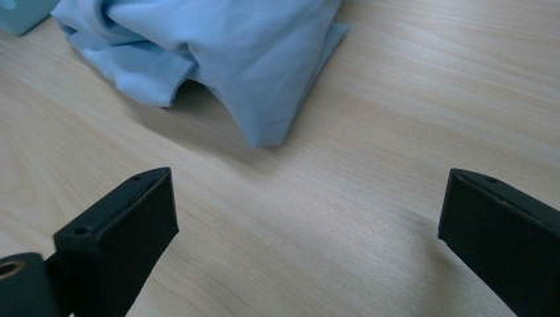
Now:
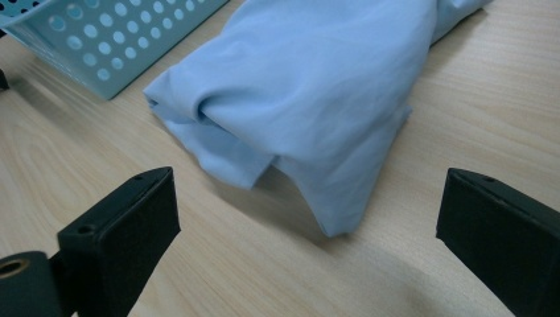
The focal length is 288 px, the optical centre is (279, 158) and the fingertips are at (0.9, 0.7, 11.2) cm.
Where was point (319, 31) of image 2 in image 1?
out of view
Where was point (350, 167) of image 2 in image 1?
[270, 63]
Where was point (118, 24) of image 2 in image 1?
out of view
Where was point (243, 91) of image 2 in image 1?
out of view
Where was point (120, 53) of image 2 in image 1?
out of view
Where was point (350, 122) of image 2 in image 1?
[268, 12]
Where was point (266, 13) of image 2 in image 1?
out of view
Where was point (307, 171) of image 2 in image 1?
[217, 61]
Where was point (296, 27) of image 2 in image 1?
out of view
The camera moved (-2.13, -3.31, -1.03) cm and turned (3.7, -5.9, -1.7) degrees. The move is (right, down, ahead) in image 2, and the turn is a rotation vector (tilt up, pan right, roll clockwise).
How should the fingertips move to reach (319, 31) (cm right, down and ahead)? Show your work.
Same point in image 1: out of view, so can't triangulate
Depth: about 17.4 cm
Right of the camera = (x - centre x) * depth / focal length = (319 - 279) * 17.4 / 288 = 2.4 cm
Down from the camera = (y - centre y) * depth / focal length = (31 - 158) * 17.4 / 288 = -7.7 cm
Offset = (right, down, depth) - fingertips = (2.4, -7.7, 17.4) - (0.9, 0.7, 11.2) = (1.5, -8.4, 6.2) cm
Between the fingers? no
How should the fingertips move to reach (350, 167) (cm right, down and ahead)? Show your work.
Same point in image 1: (270, 63)
Lens distortion: small
Corrected for the turn = (270, 63) rotated by (-3.7, 5.9, 1.7) degrees = (302, 83)
Disparity in y = 83 - 167 = -84 px
Pixels from centre = 83 - 158 = -75 px
Depth = (focal length * move down - pixels from centre * move ahead) / disparity = (288 * (-3.31) - (-75) * (-1.03)) / (-84) = (-953.28 - 77.25) / (-84) = -1030.53 / (-84) = 12.3 cm
Right of the camera = (x - centre x) * depth / focal length = (350 - 279) * 12.3 / 288 = 3.0 cm
Down from the camera = (y - centre y) * depth / focal length = (167 - 158) * 12.3 / 288 = 0.4 cm
Offset = (right, down, depth) - fingertips = (3.0, 0.4, 12.3) - (0.9, 0.7, 11.2) = (2.1, -0.3, 1.1) cm
Between the fingers? maybe
